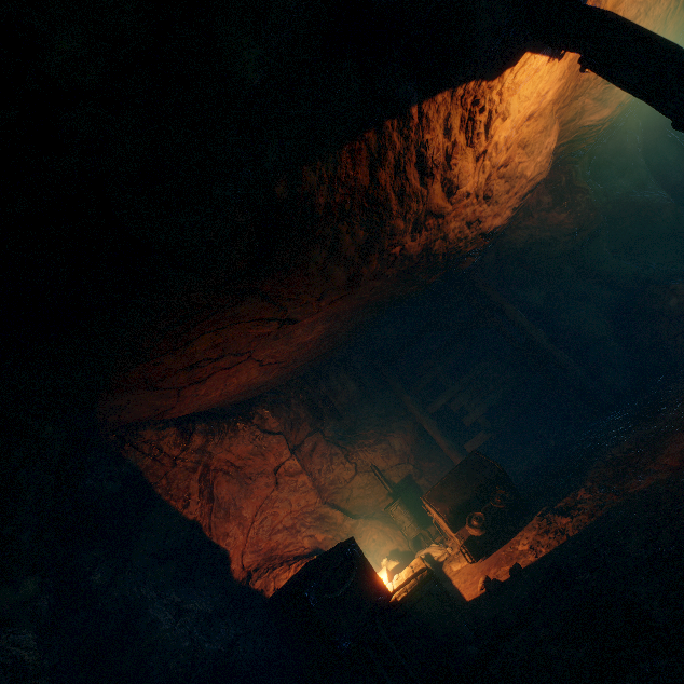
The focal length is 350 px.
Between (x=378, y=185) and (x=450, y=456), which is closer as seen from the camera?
(x=378, y=185)

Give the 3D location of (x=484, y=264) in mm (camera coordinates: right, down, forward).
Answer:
(3837, -2077, 9243)

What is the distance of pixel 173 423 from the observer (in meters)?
6.16

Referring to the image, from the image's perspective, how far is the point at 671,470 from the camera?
4214 millimetres

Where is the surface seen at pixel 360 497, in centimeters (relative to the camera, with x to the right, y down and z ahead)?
(54, 439, 974)

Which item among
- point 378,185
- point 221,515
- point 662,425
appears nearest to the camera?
point 378,185

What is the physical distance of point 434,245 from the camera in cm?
582

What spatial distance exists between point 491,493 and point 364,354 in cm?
516

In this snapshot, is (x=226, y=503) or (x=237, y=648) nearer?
(x=237, y=648)

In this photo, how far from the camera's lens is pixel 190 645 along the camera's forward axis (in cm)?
507

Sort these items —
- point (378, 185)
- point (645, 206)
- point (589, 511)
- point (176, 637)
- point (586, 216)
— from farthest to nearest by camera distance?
1. point (645, 206)
2. point (586, 216)
3. point (176, 637)
4. point (589, 511)
5. point (378, 185)

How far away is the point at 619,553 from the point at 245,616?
20.6 ft

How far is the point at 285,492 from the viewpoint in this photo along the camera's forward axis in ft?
28.6

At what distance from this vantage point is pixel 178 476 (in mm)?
6568

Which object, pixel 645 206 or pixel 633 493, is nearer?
pixel 633 493

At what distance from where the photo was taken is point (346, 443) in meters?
9.88

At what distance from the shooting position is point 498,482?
20.8 ft

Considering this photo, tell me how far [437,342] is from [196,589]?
864 cm

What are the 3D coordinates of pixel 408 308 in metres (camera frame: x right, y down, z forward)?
(1.94, -1.00, 10.08)

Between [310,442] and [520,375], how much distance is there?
5.75 meters

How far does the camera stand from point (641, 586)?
3.07 m

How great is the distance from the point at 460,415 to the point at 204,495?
7.58 m

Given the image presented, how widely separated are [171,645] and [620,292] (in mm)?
11939
